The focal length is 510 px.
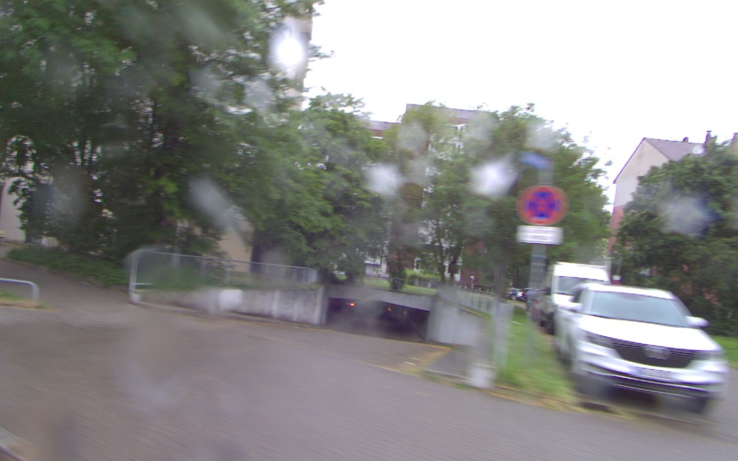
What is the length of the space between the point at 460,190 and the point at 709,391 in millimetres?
23318

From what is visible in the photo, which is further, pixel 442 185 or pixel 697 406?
pixel 442 185

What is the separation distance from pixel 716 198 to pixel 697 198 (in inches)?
38.5

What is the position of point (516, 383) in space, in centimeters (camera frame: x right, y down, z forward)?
(209, 210, 722)

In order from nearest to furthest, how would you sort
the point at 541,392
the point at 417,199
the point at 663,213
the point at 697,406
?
the point at 541,392, the point at 697,406, the point at 417,199, the point at 663,213

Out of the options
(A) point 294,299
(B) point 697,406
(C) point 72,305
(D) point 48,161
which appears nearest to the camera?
(B) point 697,406

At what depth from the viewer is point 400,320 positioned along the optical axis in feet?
161

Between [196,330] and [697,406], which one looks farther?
[196,330]

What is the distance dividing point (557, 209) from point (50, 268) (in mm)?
14341

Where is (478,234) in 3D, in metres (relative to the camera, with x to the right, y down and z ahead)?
(5.27, 0.25, 25.07)

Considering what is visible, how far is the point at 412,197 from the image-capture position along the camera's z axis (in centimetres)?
3807

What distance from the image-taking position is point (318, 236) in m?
28.4

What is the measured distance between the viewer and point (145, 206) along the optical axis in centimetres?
1305

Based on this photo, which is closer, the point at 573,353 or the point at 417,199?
the point at 573,353

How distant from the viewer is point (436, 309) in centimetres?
3139

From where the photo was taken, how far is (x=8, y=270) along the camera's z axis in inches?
561

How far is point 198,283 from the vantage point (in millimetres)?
14007

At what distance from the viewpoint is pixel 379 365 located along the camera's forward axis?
8505 millimetres

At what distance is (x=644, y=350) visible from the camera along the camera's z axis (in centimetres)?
735

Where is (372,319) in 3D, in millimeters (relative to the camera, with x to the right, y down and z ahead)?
(200, 7913, 46473)

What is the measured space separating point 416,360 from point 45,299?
7.93 m

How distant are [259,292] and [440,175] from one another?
17.4m

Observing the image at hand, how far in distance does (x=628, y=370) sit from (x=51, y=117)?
14798 mm
